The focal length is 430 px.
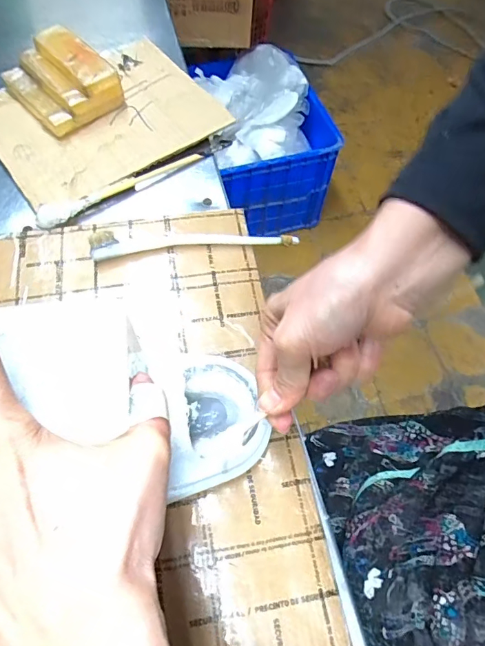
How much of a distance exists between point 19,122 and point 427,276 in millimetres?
405

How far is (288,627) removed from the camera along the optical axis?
0.25 m

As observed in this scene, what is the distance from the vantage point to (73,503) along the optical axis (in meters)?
0.16

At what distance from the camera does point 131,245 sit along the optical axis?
14.24 inches

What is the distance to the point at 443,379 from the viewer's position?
116.3cm

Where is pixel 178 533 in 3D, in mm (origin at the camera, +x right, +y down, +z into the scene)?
(-40, 131, 270)

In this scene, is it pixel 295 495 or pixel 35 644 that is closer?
pixel 35 644

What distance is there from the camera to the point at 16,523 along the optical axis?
0.507 feet

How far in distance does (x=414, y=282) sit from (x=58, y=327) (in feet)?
0.60

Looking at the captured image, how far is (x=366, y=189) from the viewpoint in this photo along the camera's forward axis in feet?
4.86

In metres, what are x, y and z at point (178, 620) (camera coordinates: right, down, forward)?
(-0.036, 0.170, 0.248)

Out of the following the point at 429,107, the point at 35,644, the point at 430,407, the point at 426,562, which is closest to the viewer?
the point at 35,644

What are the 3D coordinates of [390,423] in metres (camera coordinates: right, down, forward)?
(0.138, 0.094, 0.406)

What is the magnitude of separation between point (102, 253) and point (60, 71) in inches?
8.11

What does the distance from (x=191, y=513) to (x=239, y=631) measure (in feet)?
0.23

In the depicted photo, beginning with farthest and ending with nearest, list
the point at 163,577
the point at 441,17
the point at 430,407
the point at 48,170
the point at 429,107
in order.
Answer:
the point at 441,17 → the point at 429,107 → the point at 430,407 → the point at 48,170 → the point at 163,577

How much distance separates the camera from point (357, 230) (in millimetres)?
1407

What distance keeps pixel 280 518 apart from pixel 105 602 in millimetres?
153

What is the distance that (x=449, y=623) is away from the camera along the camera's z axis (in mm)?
293

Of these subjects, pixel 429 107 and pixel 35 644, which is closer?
pixel 35 644

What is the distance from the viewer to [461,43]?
1906 millimetres

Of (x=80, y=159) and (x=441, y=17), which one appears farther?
(x=441, y=17)

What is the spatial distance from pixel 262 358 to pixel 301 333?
0.05 meters
